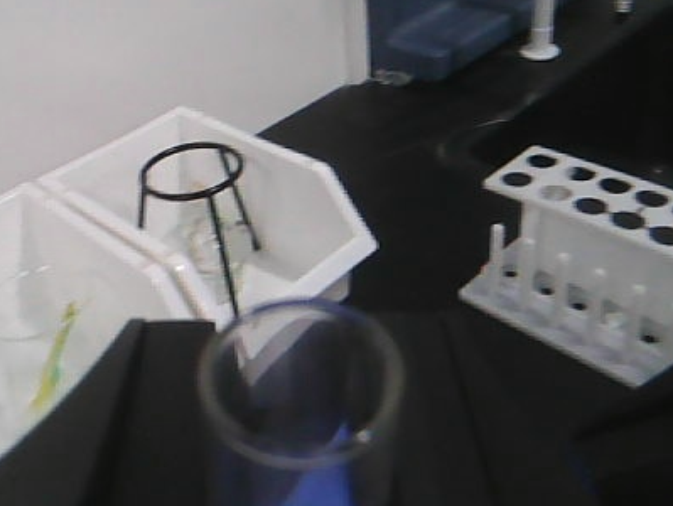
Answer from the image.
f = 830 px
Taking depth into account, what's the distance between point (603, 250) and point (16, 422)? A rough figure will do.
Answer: Approx. 434 millimeters
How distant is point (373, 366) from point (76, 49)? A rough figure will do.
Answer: Approx. 696 millimeters
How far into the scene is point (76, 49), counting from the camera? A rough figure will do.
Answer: Approx. 719 millimeters
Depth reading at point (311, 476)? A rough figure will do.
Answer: Approx. 83 millimeters
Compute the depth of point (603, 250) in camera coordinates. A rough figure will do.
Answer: Approx. 596 millimeters
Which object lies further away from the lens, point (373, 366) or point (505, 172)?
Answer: Point (505, 172)
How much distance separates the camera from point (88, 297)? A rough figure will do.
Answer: Approx. 622 millimeters
